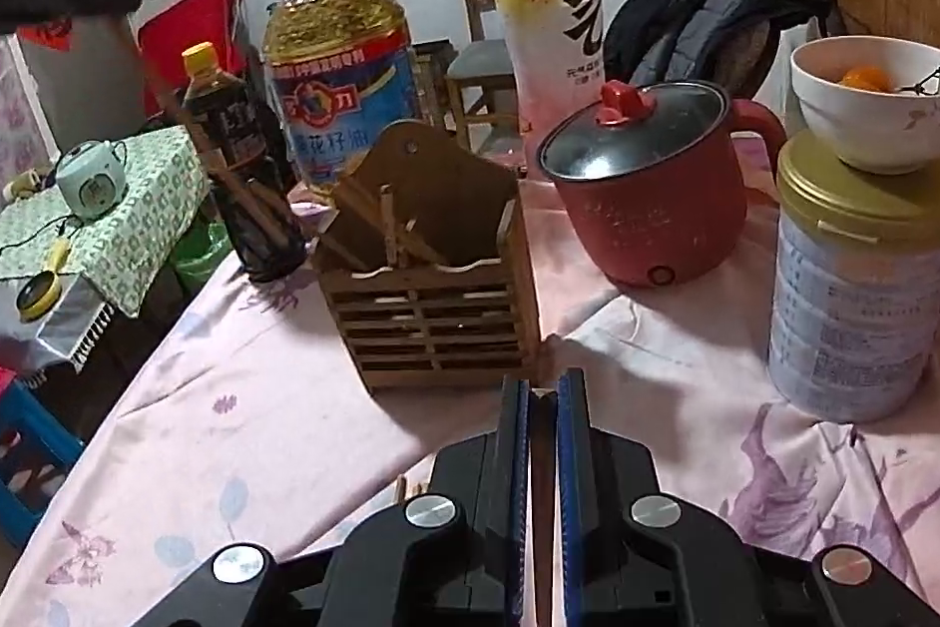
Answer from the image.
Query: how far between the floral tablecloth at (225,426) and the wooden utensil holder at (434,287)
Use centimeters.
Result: approximately 24.0cm
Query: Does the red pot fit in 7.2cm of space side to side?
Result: no
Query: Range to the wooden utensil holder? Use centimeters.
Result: approximately 41.8cm
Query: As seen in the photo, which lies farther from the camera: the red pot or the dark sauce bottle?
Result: the dark sauce bottle
